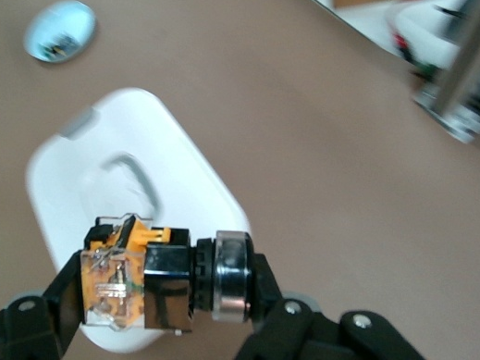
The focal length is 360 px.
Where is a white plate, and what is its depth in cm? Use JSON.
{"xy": [68, 21], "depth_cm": 92.3}
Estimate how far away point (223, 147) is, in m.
0.641
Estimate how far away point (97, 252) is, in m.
0.133
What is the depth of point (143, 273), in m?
0.130
